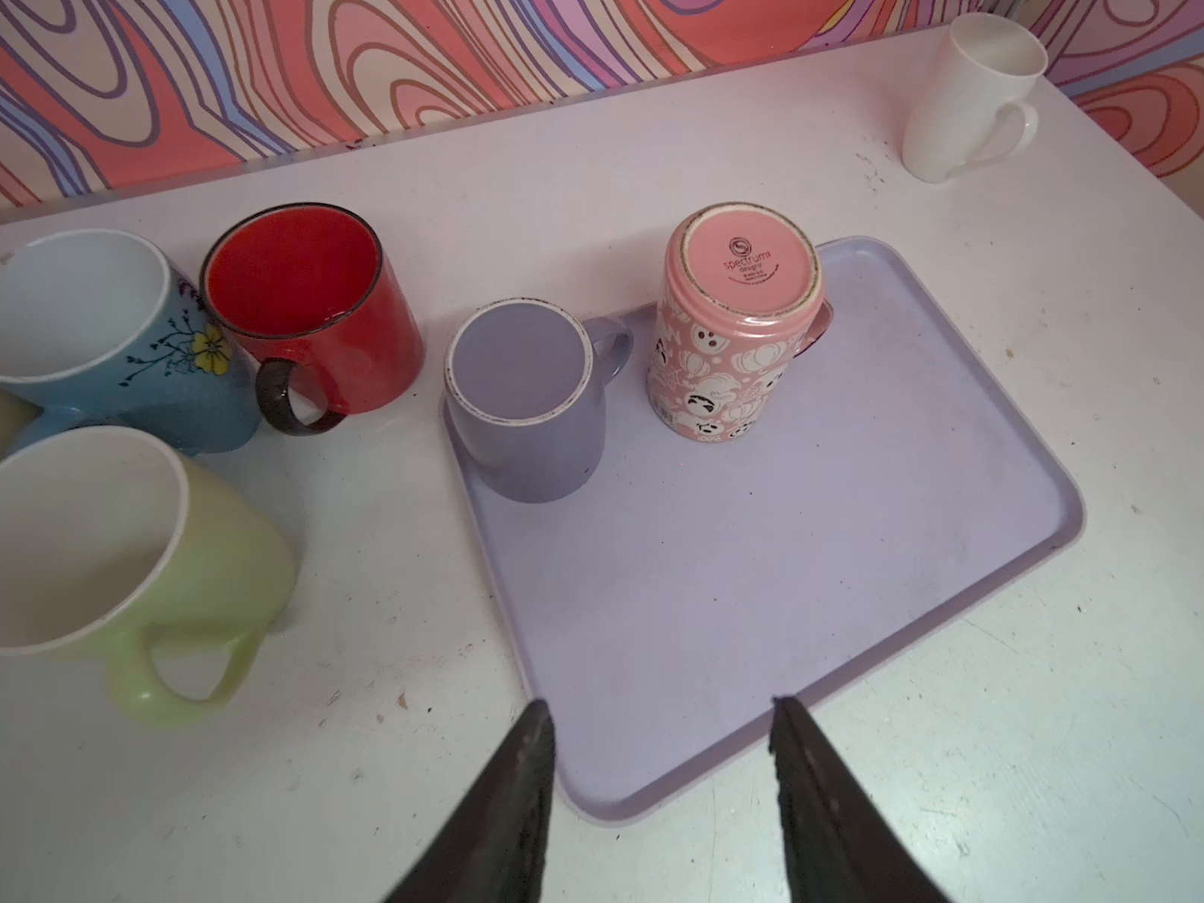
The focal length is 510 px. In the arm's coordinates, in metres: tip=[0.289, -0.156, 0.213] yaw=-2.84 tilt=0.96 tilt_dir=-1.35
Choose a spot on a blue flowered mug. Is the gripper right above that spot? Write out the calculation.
Blue flowered mug: at (92, 329)
Where the gripper would land: (617, 732)
Offset right in the picture ≈ -0.279 m
Offset up in the picture ≈ 0.175 m
Picture right, in the arm's axes = (cos(yaw), sin(yaw)) = (cos(-2.84), sin(-2.84)) = (-0.955, -0.297)
Picture up, in the arm's axes = (-sin(yaw), cos(yaw)) = (0.297, -0.955)
Move = offset right · picture right + offset up · picture up = -0.279 · (-0.955, -0.297) + 0.175 · (0.297, -0.955) = (0.318, -0.084) m
New position = tip + move = (0.289, -0.156) + (0.318, -0.084) = (0.607, -0.240) m
Distance to move = √(0.318² + (-0.084)²) = 0.329 m
Lined up (within 0.02 m)? 0.329 ≥ 0.02, so no
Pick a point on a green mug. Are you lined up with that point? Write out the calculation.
Green mug: at (92, 563)
Where the gripper would land: (617, 732)
Offset right in the picture ≈ -0.244 m
Offset up in the picture ≈ 0.067 m
Picture right, in the arm's axes = (cos(yaw), sin(yaw)) = (cos(-2.84), sin(-2.84)) = (-0.955, -0.297)
Picture up, in the arm's axes = (-sin(yaw), cos(yaw)) = (0.297, -0.955)
Move = offset right · picture right + offset up · picture up = -0.244 · (-0.955, -0.297) + 0.067 · (0.297, -0.955) = (0.253, 0.008) m
New position = tip + move = (0.289, -0.156) + (0.253, 0.008) = (0.542, -0.148) m
Distance to move = √(0.253² + 0.008²) = 0.253 m
Lined up (within 0.02 m)? 0.253 ≥ 0.02, so no
